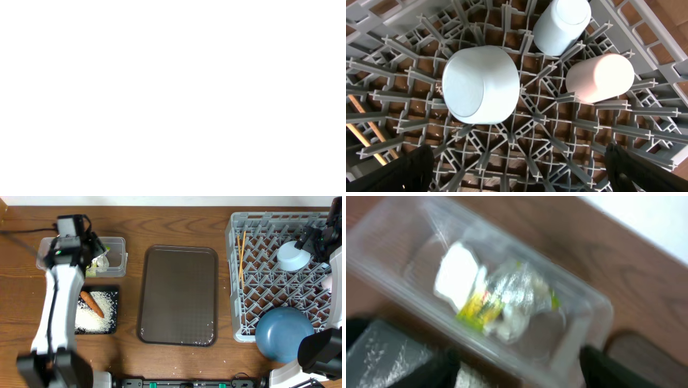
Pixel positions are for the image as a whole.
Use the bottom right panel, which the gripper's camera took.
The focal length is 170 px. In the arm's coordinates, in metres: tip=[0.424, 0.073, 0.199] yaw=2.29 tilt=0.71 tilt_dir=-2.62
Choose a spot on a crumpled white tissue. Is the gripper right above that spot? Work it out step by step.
Crumpled white tissue: pixel (457, 276)
Where the gripper would land: (496, 339)
Gap right in the image ≈ -0.067 m
Gap up in the image ≈ 0.098 m
Image right, in the arm's axes = (cos(yaw), sin(yaw)) = (cos(2.29), sin(2.29)) = (-0.659, 0.752)
Image up, in the arm's axes = (-sin(yaw), cos(yaw)) = (-0.752, -0.659)
Move = gap right × image right + gap up × image up = -0.067 × (-0.659, 0.752) + 0.098 × (-0.752, -0.659) = (-0.030, -0.115) m
Target = tip + move = (0.424, 0.073) + (-0.030, -0.115) = (0.394, -0.042) m
Distance to move = √((-0.030)² + (-0.115)²) = 0.119 m
Lined up (within 0.02 m)? 0.119 ≥ 0.02, so no
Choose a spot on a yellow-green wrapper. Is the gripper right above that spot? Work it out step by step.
Yellow-green wrapper: pixel (486, 305)
Where the gripper would land: (496, 339)
Gap right in the image ≈ -0.020 m
Gap up in the image ≈ 0.053 m
Image right, in the arm's axes = (cos(yaw), sin(yaw)) = (cos(2.29), sin(2.29)) = (-0.659, 0.752)
Image up, in the arm's axes = (-sin(yaw), cos(yaw)) = (-0.752, -0.659)
Move = gap right × image right + gap up × image up = -0.020 × (-0.659, 0.752) + 0.053 × (-0.752, -0.659) = (-0.027, -0.050) m
Target = tip + move = (0.424, 0.073) + (-0.027, -0.050) = (0.397, 0.023) m
Distance to move = √((-0.027)² + (-0.050)²) = 0.057 m
Lined up (within 0.02 m)? 0.057 ≥ 0.02, so no
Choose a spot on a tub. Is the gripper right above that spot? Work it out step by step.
Tub: pixel (581, 318)
Where the gripper would land: (496, 339)
Gap right in the image ≈ 0.129 m
Gap up in the image ≈ 0.035 m
Image right, in the arm's axes = (cos(yaw), sin(yaw)) = (cos(2.29), sin(2.29)) = (-0.659, 0.752)
Image up, in the arm's axes = (-sin(yaw), cos(yaw)) = (-0.752, -0.659)
Move = gap right × image right + gap up × image up = 0.129 × (-0.659, 0.752) + 0.035 × (-0.752, -0.659) = (-0.111, 0.074) m
Target = tip + move = (0.424, 0.073) + (-0.111, 0.074) = (0.313, 0.147) m
Distance to move = √((-0.111)² + 0.074²) = 0.133 m
Lined up (within 0.02 m)? 0.133 ≥ 0.02, so no
